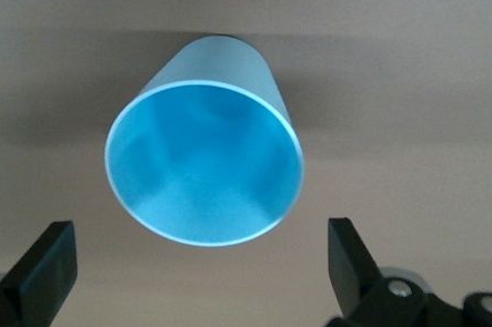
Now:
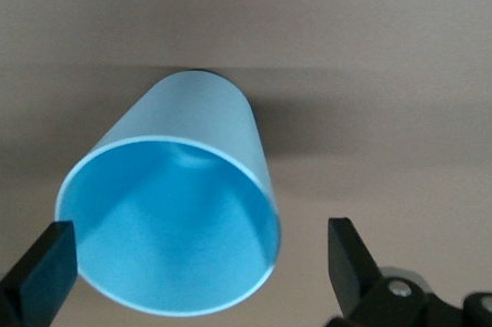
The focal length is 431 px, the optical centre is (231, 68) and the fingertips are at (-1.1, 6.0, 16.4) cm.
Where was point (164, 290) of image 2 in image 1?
[193, 225]
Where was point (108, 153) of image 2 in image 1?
[155, 97]
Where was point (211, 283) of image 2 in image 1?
[235, 221]
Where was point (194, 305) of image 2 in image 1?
[219, 238]
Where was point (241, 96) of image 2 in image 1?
[262, 60]
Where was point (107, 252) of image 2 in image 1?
[142, 191]
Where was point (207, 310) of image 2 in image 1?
[228, 242]
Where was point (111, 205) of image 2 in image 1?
[154, 149]
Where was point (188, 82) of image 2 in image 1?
[214, 46]
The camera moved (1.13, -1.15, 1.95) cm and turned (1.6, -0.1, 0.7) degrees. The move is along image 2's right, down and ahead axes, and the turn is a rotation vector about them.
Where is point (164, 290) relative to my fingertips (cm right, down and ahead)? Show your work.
In image 1: (193, 225)
Lens distortion: small
Corrected for the turn = (193, 225) rotated by (-1.6, 0.1, -0.7) degrees = (195, 239)
Parallax in y = 239 − 290 = -51 px
Pixels from centre = 239 − 68 = 171 px
Depth = (focal length × move down − pixels from centre × move ahead) ÷ parallax = (431 × (-1.15) − 171 × 1.95) ÷ (-51) = (-495.65 − 333.45) ÷ (-51) = -829.1 ÷ (-51) = 16.3 cm
Right of the camera = (x − centre x) × depth ÷ focal length = (164 − 231) × 16.3 ÷ 431 = -2.5 cm
Down from the camera = (y − centre y) × depth ÷ focal length = (290 − 68) × 16.3 ÷ 431 = 8.4 cm
From the fingertips = (right, down, depth) − fingertips = (-2.5, 8.4, 16.3) − (-1.1, 6.0, 16.4) = (-1.4, 2.4, -0.1) cm
If I closed now, would that point be between the fingertips? no
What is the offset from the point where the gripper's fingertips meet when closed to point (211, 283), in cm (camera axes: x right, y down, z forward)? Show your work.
In image 1: (235, 221)
Lens distortion: small
Corrected for the turn = (235, 221) rotated by (-1.6, 0.1, -0.7) degrees = (238, 235)
Parallax in y = 235 − 283 = -48 px
Pixels from centre = 235 − 68 = 167 px
Depth = (focal length × move down − pixels from centre × move ahead) ÷ parallax = (431 × (-1.15) − 167 × 1.95) ÷ (-48) = (-495.65 − 325.65) ÷ (-48) = -821.3 ÷ (-48) = 17.1 cm
Right of the camera = (x − centre x) × depth ÷ focal length = (211 − 231) × 17.1 ÷ 431 = -0.8 cm
Down from the camera = (y − centre y) × depth ÷ focal length = (283 − 68) × 17.1 ÷ 431 = 8.5 cm
From the fingertips = (right, down, depth) − fingertips = (-0.8, 8.5, 17.1) − (-1.1, 6.0, 16.4) = (0.3, 2.5, 0.7) cm
If I closed now, would that point be between the fingertips? no
